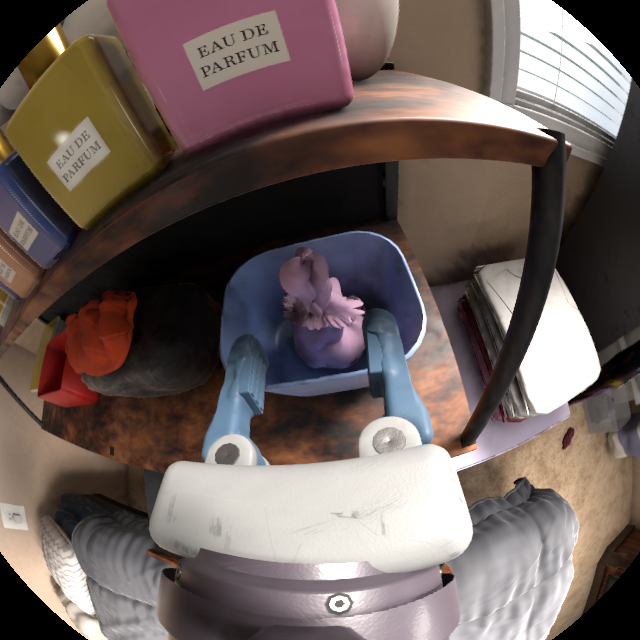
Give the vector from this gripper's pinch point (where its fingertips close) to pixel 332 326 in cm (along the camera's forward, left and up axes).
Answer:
(5.7, -1.3, 0.6)

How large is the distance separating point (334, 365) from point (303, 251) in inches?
4.89

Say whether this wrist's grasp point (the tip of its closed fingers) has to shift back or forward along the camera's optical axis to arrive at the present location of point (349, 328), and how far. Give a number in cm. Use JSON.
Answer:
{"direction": "forward", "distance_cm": 9.4}

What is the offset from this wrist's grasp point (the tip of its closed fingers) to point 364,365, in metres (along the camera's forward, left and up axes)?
(0.125, -0.051, -0.038)

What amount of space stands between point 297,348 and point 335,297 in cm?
9.0

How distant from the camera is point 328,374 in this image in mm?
250

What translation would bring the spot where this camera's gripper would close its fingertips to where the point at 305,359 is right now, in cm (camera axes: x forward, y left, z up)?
(12.3, 1.1, -3.1)

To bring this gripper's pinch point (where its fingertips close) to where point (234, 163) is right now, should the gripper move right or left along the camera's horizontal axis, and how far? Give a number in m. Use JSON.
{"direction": "left", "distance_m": 0.020}

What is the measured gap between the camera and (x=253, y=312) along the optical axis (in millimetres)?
244

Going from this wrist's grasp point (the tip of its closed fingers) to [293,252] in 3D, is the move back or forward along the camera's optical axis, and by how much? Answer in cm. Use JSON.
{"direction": "forward", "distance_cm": 9.7}

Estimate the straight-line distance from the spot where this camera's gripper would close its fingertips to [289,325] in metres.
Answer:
0.168

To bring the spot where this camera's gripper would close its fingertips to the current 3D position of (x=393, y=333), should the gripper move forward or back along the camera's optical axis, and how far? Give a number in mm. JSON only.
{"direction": "back", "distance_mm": 23}

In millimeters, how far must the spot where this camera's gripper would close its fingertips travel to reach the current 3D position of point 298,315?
74

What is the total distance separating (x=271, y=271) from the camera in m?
0.236

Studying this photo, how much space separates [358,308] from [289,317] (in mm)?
56

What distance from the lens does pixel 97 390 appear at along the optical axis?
0.245 metres

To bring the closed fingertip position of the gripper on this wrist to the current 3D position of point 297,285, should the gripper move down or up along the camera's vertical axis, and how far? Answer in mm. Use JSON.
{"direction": "up", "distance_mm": 32}

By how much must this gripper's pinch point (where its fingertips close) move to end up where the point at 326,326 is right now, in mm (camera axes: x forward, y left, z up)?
(58, -9, 6)

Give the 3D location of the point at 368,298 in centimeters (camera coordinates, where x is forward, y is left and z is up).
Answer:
(27.7, -5.7, 2.5)

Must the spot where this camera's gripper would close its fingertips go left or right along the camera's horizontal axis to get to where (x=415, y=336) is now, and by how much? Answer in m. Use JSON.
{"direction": "right", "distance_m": 0.075}
